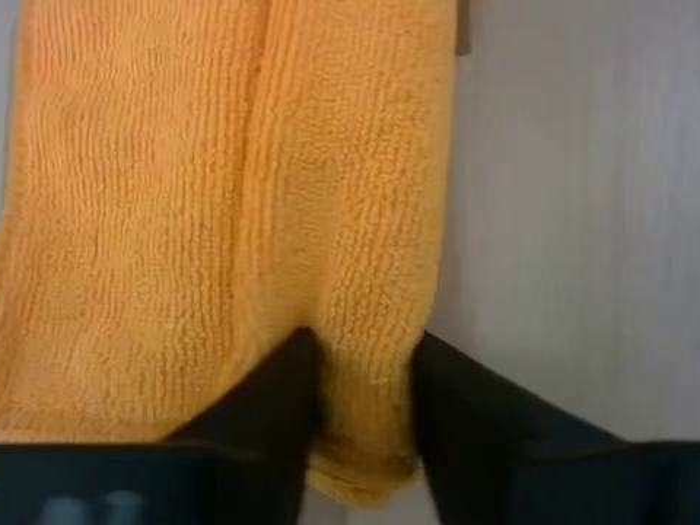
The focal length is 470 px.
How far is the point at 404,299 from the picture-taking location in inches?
3.82

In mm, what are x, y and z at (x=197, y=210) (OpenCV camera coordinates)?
(-35, -12, 106)

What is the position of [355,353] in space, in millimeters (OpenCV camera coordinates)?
(1, 19, 98)

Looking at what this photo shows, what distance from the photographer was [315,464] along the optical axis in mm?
100

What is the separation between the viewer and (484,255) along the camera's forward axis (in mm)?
99

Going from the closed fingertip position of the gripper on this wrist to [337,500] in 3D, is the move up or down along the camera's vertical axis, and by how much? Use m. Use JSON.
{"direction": "down", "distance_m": 0.031}

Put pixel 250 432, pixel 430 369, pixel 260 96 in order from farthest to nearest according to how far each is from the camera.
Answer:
pixel 260 96 > pixel 430 369 > pixel 250 432

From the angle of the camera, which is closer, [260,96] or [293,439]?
[293,439]

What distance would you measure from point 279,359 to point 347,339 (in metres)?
0.018

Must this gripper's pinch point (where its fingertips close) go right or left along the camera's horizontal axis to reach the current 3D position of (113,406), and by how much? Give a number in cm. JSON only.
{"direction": "left", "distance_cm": 5.8}

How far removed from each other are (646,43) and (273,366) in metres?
0.094

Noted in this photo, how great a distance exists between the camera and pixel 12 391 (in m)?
0.112

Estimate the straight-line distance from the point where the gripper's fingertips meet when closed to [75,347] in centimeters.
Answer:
7.0

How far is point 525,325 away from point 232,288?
63 millimetres

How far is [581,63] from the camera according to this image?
97 mm

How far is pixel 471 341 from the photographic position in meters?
0.099

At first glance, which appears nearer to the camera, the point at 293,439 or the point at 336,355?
the point at 293,439

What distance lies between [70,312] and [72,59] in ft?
0.217

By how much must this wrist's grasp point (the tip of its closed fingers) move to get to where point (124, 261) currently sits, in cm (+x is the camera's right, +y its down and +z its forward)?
(-5.6, -2.0, 0.1)

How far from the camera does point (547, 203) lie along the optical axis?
3.83 inches

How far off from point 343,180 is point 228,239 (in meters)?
0.030

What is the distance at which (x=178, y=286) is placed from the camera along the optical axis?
106 mm

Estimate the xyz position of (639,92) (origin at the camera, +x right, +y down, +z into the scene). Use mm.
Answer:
(55, -33, 95)

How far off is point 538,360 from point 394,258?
3.5cm

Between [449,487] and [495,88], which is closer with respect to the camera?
[449,487]

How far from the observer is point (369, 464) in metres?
0.099

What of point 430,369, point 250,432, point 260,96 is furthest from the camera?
point 260,96
